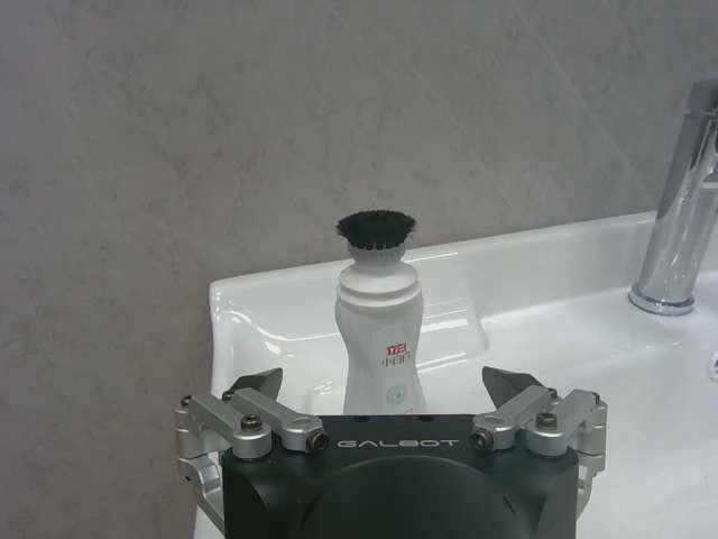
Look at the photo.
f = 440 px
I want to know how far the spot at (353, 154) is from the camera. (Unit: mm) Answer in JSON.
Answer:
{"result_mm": 365}
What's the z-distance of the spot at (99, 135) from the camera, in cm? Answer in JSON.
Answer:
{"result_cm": 31.4}
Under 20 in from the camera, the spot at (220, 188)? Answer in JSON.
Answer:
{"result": true}
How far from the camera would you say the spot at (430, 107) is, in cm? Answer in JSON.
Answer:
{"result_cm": 36.8}
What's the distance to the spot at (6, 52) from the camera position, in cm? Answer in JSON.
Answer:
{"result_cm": 28.3}
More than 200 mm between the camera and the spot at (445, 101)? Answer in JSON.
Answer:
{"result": true}
